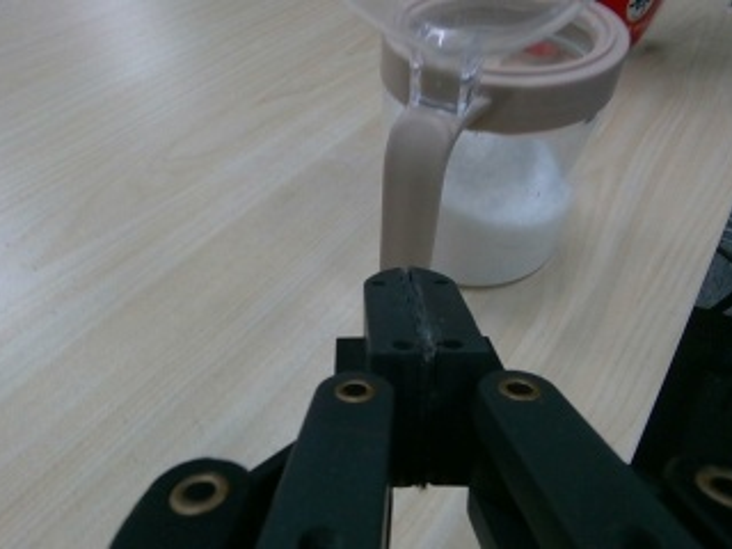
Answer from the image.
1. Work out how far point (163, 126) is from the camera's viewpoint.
about 29.9 cm
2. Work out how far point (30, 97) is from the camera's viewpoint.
about 32.6 cm
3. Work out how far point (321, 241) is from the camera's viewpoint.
about 23.2 cm
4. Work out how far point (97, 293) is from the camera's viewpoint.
about 21.3 cm
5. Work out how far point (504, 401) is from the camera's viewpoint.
about 7.0 cm
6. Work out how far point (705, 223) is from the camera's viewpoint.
about 23.5 cm
